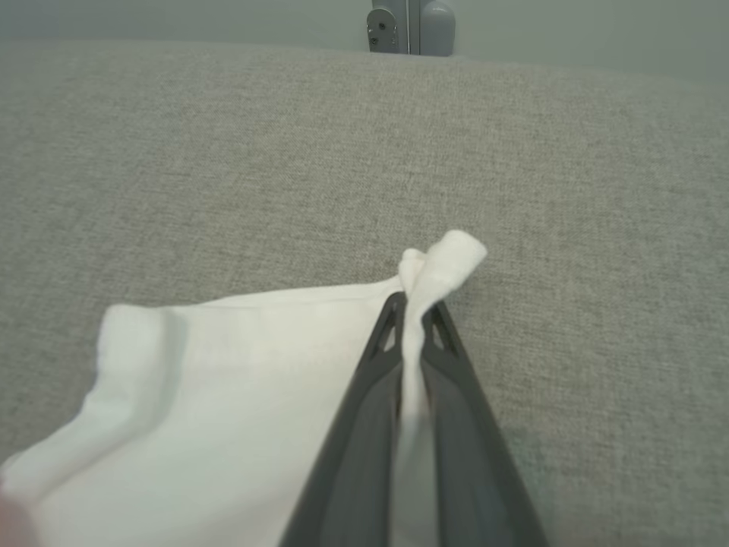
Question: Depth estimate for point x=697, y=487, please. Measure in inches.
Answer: 3.2 inches.

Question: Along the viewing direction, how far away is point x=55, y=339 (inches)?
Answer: 4.6 inches.

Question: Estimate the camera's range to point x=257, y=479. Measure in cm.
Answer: 8.9 centimeters.

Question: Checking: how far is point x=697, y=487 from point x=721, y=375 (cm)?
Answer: 3.0 centimeters.

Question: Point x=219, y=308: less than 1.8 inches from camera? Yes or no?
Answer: No.

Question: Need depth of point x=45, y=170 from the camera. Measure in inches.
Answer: 5.9 inches.

